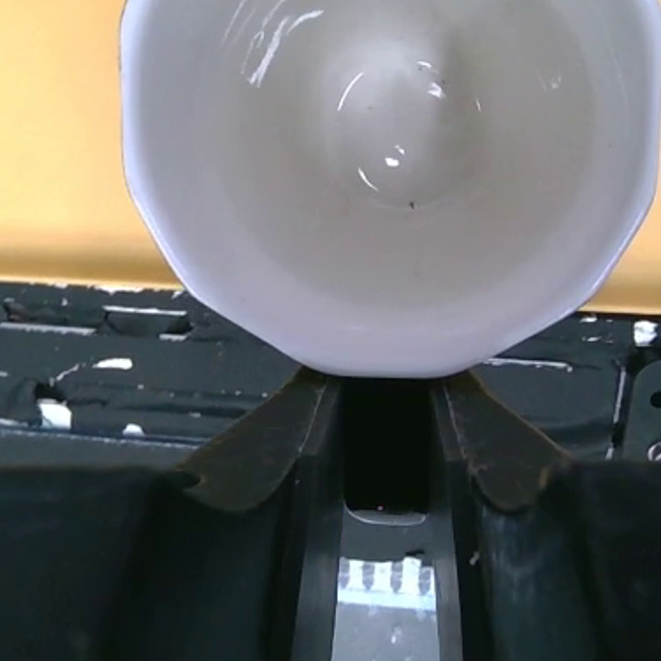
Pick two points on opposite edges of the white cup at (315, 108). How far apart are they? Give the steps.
Physical span ≈ 8.1 cm
Edges: (123, 108), (660, 108)
Span in the image = 660 − 123 = 537 px
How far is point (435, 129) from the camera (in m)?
0.13
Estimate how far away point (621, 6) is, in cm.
10.4
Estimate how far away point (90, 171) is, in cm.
22.6
